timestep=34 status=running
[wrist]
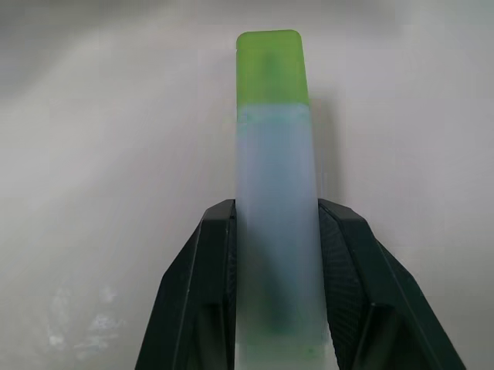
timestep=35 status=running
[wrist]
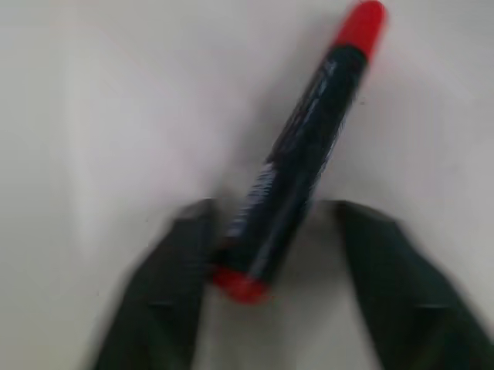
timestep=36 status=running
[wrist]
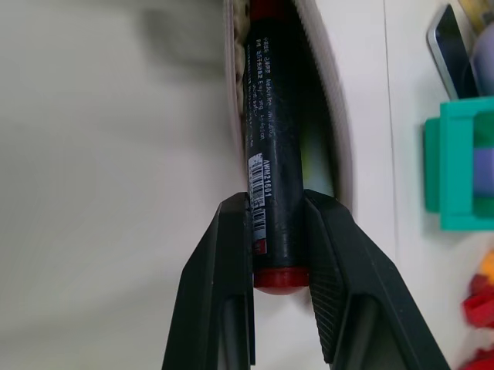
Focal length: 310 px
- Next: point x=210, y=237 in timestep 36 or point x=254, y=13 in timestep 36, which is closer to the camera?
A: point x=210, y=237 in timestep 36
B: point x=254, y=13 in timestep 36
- A
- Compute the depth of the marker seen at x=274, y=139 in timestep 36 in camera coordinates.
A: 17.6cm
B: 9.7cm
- B
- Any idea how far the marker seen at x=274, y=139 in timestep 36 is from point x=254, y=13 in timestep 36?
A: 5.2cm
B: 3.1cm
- A
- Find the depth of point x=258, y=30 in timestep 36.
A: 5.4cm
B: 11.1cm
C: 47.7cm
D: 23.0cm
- B
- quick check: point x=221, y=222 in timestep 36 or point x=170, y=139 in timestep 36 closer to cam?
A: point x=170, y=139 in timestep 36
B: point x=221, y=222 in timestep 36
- B
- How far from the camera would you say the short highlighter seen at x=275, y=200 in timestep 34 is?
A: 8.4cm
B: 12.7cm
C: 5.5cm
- A
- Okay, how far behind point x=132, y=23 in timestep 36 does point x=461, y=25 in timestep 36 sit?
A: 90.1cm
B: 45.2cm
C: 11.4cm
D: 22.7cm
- D
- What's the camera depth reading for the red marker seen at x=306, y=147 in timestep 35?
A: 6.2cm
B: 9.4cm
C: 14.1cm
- B
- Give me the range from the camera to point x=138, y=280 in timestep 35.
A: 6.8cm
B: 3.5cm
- A
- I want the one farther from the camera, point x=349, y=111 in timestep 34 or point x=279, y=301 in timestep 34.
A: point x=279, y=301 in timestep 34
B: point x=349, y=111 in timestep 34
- B
